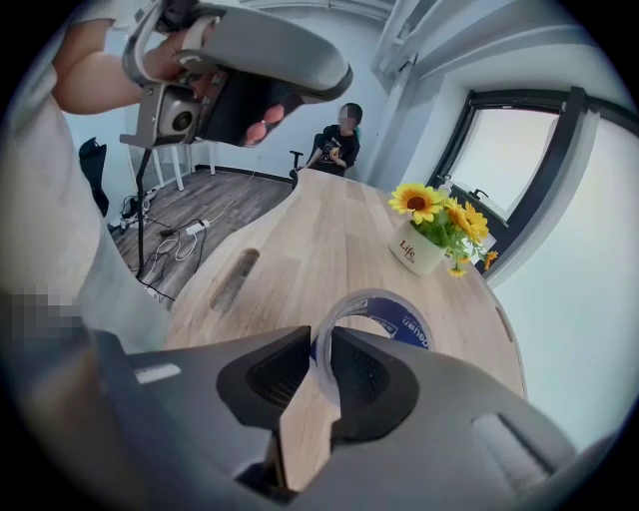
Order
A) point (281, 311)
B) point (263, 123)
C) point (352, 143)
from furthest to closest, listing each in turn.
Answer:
point (352, 143), point (281, 311), point (263, 123)

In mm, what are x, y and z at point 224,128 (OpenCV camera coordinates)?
(-78, -100, 88)

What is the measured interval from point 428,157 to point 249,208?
6.277ft

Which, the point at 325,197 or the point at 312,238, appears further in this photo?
the point at 325,197

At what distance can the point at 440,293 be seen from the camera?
272mm

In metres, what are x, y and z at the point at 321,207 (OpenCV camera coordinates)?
(0.003, -0.130, 0.419)

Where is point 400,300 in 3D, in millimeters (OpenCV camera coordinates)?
(72, 43, 123)

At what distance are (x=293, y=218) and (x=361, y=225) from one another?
0.183 m

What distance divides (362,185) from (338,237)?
517mm

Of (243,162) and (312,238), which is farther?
(243,162)

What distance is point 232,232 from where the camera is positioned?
1334 mm

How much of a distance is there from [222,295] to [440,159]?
160.3 cm

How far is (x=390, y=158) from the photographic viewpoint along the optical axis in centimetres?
145.2

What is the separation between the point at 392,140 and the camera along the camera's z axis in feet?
4.770

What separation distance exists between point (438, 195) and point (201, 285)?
0.411 m

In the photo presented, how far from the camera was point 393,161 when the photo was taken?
4.436ft

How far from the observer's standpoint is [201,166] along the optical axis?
2.196 meters

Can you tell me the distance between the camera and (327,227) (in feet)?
1.145

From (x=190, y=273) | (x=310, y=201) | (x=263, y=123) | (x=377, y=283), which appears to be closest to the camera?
(x=263, y=123)

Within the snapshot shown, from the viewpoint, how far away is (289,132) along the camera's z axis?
184.3 cm

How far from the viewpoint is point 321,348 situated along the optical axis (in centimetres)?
10.0

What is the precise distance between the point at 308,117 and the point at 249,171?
4.335 ft

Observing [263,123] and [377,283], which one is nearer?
[263,123]
